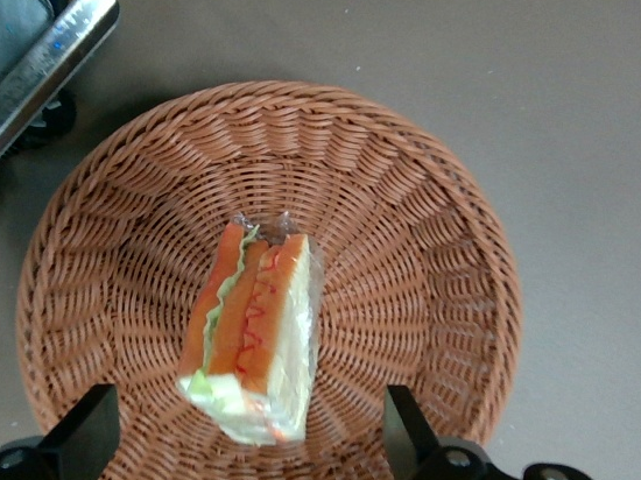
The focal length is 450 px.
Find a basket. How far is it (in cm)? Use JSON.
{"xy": [402, 197], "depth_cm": 28.4}
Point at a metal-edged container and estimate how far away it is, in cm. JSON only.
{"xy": [6, 92], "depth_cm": 21.0}
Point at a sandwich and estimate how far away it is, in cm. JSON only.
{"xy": [251, 331], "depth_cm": 20.2}
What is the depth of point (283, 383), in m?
0.200
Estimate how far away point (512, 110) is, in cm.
30.2
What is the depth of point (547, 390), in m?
0.337
